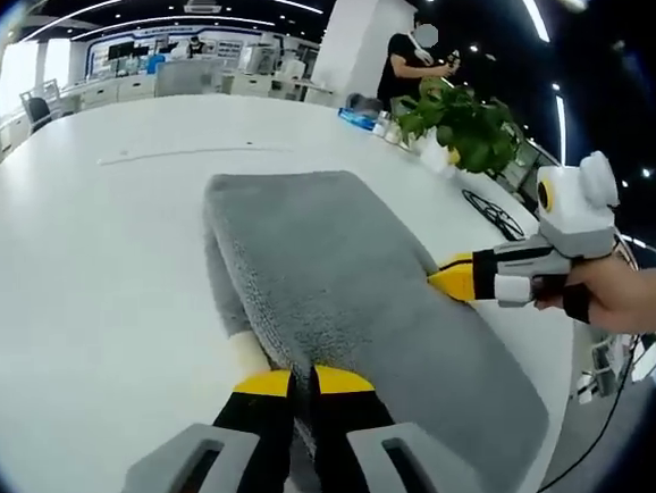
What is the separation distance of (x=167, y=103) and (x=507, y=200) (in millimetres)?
1442

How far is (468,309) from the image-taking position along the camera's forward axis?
0.187 m

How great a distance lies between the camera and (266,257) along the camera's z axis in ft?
0.504

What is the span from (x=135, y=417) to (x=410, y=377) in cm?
15.1

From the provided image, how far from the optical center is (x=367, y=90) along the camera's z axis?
8.277ft

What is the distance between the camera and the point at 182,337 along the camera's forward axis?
108mm

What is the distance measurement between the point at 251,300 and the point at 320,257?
0.063 meters

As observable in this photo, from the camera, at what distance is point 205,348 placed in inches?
4.33

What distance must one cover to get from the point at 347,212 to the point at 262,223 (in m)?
0.086

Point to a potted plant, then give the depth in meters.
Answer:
(462,125), 0.479 meters

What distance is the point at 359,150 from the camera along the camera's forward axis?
1.597 ft

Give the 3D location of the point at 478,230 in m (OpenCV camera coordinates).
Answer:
(0.287, -0.035, 0.394)

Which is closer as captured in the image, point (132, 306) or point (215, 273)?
point (132, 306)

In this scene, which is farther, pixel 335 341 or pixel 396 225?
pixel 396 225

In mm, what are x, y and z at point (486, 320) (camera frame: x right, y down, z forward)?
(163, 72, 198)

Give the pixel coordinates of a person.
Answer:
(413, 63)

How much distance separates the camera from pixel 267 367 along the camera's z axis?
0.358 feet

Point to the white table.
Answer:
[83,267]

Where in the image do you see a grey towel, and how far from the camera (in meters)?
[333,274], 0.159 meters

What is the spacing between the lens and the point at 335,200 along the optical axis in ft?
0.786

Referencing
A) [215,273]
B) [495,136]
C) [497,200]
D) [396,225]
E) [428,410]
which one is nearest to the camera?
[428,410]
